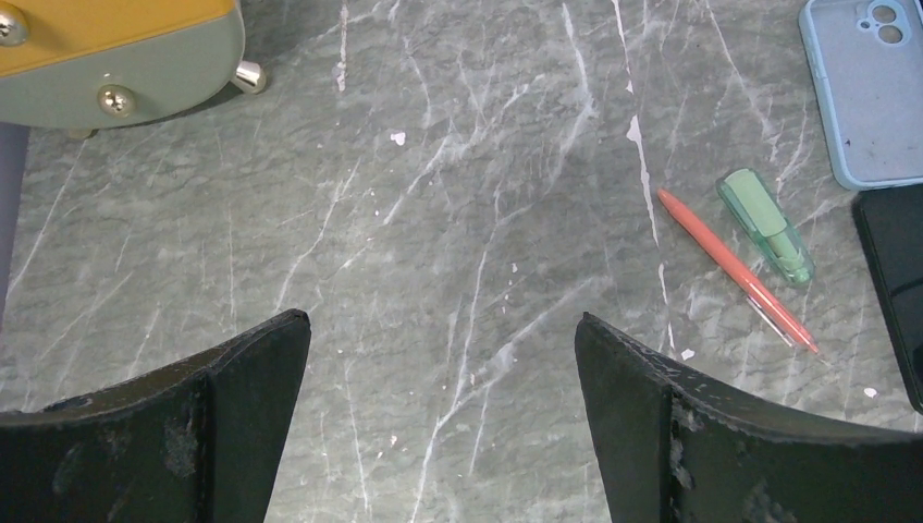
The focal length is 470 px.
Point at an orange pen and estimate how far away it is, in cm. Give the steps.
Pixel: (761, 299)
Edge pixels: (658, 191), (808, 348)
Size in the image = √((808 − 658)² + (348 − 191)²) = 217 px
Real size ≈ 14.0 cm
Depth = focal length × real size ÷ size in the image = 470 × 14.0 ÷ 217 = 30.3 cm
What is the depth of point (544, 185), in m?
0.346
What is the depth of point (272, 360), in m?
0.120
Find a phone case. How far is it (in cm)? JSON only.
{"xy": [860, 35], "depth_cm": 34.3}
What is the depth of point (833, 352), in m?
0.302
